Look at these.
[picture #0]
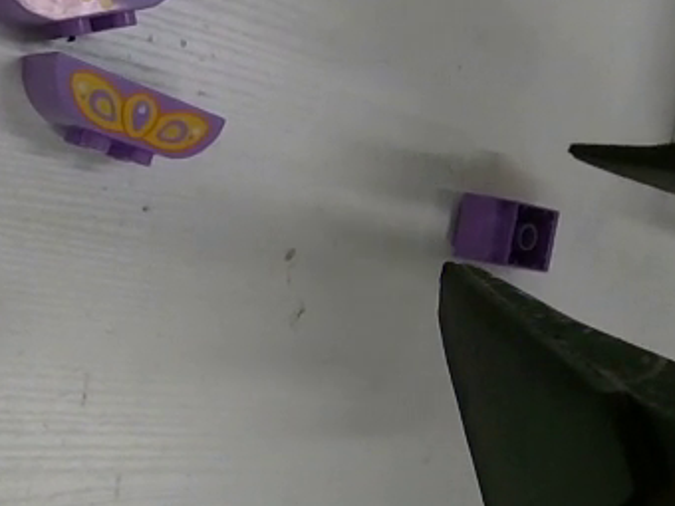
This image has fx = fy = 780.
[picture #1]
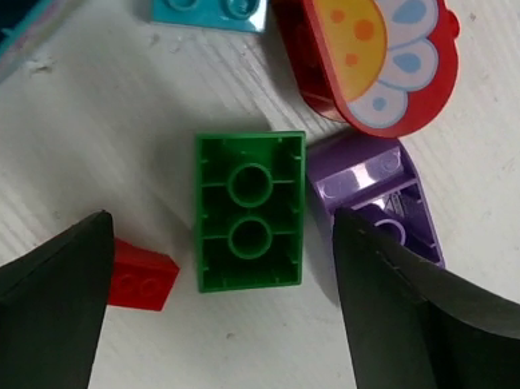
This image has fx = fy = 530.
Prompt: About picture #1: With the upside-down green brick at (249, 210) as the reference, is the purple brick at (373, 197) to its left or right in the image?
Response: right

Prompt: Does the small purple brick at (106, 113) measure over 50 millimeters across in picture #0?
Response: no

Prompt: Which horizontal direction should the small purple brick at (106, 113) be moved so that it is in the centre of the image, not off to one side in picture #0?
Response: right

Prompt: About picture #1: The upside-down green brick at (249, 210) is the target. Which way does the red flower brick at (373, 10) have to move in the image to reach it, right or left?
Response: left

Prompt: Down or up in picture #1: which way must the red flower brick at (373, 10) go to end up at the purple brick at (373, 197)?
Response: down

